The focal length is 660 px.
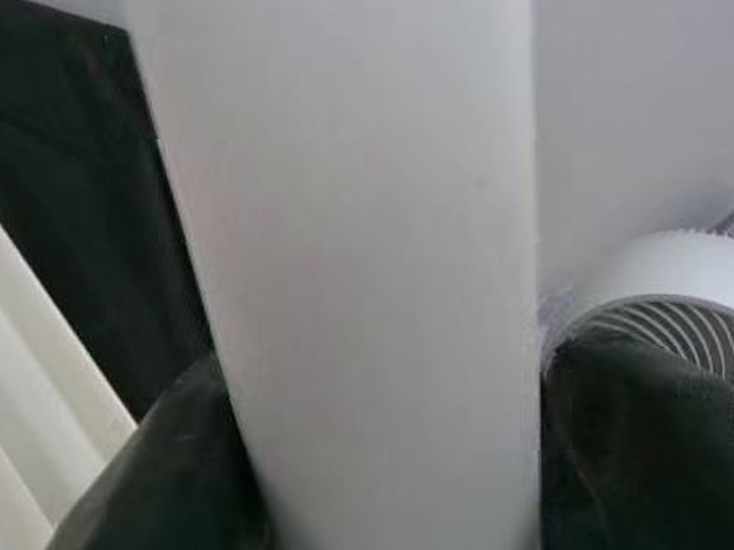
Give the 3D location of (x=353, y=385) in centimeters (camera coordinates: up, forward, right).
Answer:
(-1.0, 6.1, -0.1)

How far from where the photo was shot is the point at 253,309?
0.06 meters

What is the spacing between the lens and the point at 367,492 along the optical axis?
0.214ft

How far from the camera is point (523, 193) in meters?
0.06

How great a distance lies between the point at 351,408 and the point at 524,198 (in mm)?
26

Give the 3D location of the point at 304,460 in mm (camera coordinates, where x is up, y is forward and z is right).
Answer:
(-19, 66, -6)

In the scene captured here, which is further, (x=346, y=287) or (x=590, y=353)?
(x=590, y=353)

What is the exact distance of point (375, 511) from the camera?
0.07 metres

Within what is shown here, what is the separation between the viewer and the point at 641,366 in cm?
7.4

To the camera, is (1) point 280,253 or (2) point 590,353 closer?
(1) point 280,253

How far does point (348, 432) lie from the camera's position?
2.48 inches

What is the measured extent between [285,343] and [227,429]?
15 mm

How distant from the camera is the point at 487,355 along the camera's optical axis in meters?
0.06

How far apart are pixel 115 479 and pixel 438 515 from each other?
0.106 ft

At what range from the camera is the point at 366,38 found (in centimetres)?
5.5

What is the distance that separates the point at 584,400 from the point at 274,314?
0.04 m

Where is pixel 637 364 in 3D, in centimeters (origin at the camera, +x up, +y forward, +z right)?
(-1.0, 7.4, 3.1)

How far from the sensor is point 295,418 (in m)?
0.06

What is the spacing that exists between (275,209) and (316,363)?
0.01 meters
